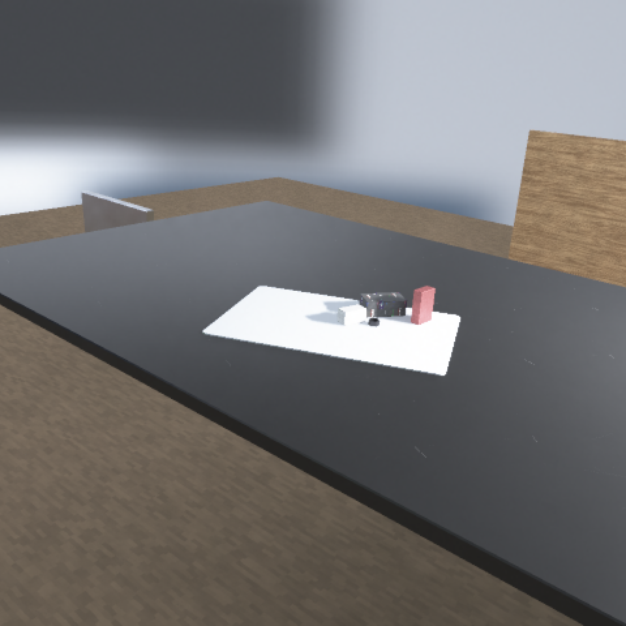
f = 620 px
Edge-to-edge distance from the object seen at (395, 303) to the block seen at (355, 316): 1.2 centimetres
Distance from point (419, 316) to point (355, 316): 12.2 centimetres
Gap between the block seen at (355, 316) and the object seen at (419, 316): 8.8 centimetres
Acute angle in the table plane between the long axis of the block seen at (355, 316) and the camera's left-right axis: 32 degrees
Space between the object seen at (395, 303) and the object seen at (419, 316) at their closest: 2.8 centimetres
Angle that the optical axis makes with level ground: 22 degrees
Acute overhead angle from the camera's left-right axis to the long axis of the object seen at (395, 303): 13 degrees
